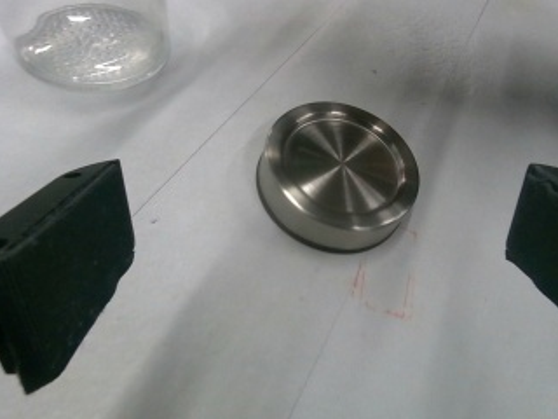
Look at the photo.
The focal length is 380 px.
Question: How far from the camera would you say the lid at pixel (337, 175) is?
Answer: 16.3 cm

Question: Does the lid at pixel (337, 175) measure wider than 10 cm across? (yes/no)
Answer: No

